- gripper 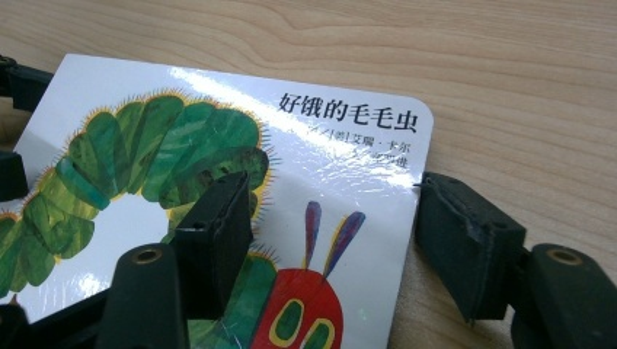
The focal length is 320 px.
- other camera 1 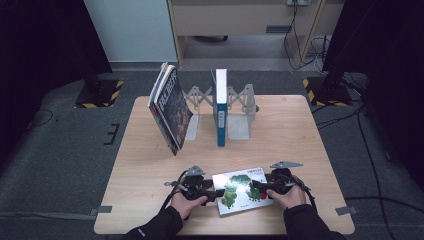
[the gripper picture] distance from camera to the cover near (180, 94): 12.4 centimetres
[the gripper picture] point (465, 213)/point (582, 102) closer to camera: point (465, 213)
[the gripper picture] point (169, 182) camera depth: 10.6 centimetres
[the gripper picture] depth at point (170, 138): 11.5 centimetres
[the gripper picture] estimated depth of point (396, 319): 10.2 centimetres
